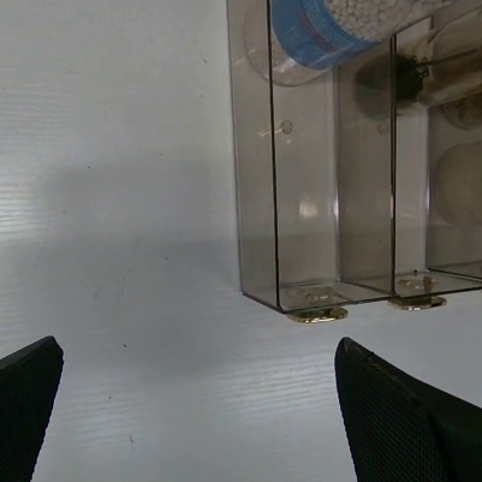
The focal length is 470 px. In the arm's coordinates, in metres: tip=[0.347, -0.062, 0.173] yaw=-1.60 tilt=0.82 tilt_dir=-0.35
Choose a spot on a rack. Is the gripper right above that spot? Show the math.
Rack: at (310, 215)
Where the gripper would land: (124, 288)
Error right in the picture ≈ 0.130 m
Error up in the picture ≈ 0.049 m
Picture right, in the arm's axes = (cos(yaw), sin(yaw)) = (cos(-1.60), sin(-1.60)) = (-0.029, -1.000)
Picture up, in the arm's axes = (-sin(yaw), cos(yaw)) = (1.000, -0.029)
Move = error right * picture right + error up * picture up = 0.130 * (-0.029, -1.000) + 0.049 * (1.000, -0.029) = (0.045, -0.131) m
New position = tip + move = (0.347, -0.062) + (0.045, -0.131) = (0.392, -0.193) m
Length of the move = sqrt(0.045^2 + (-0.131)^2) = 0.139 m
Lined up (within 0.02 m)? 0.139 >= 0.02, so no
